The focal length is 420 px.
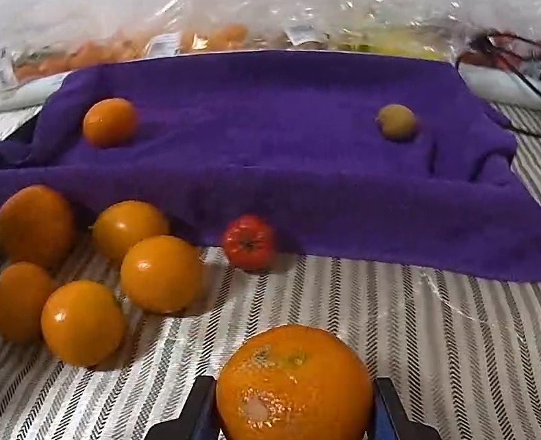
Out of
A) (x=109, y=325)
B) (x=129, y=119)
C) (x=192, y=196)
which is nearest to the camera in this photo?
(x=109, y=325)

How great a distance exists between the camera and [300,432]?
8.8 cm

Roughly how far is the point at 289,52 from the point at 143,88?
0.449 feet

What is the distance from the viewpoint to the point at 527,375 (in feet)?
0.432

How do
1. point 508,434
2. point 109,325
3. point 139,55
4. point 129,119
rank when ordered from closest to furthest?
point 508,434, point 109,325, point 129,119, point 139,55

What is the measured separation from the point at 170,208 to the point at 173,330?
6.2cm

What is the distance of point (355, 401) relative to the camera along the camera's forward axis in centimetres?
9.4

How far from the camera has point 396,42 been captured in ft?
1.142

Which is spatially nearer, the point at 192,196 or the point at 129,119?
the point at 192,196

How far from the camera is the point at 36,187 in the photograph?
19.9 cm

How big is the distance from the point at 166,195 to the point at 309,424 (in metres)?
0.137

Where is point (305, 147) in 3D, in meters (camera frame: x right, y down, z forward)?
(0.022, -0.047, 0.269)

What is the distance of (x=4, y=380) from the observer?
146 millimetres

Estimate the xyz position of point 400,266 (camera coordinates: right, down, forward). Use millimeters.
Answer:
(59, 20, 184)

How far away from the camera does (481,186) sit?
16.2 centimetres

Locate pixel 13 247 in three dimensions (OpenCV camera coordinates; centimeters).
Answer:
(-13.0, 0.9, 18.6)

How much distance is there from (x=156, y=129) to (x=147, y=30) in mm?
248

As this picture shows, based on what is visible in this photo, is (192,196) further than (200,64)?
No

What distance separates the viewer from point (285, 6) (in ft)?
1.370

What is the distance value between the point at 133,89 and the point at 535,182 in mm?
342

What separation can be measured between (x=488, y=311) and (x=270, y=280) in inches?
3.78

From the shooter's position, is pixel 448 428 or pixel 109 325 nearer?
pixel 448 428

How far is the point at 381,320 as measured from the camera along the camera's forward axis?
16.1 centimetres
